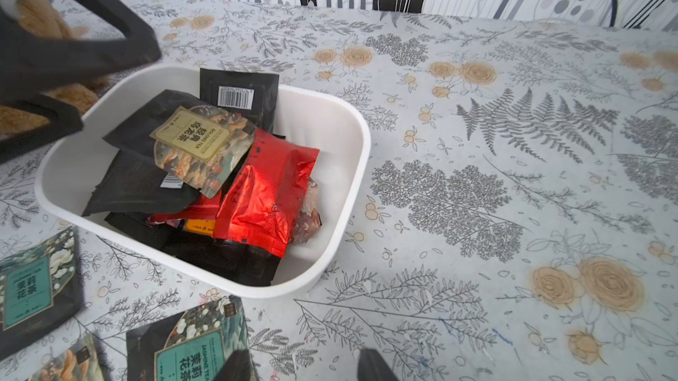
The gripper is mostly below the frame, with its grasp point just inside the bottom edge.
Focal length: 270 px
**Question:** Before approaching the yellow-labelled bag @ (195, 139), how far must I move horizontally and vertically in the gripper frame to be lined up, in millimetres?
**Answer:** 84 mm to the left / 45 mm up.

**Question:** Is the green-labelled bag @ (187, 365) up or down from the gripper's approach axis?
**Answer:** Down.

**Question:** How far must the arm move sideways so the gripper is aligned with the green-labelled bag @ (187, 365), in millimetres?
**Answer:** 83 mm to the left.

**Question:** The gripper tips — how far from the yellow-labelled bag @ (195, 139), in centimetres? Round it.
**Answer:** About 17 cm.

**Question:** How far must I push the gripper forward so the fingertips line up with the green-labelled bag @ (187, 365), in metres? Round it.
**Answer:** About 0.06 m.

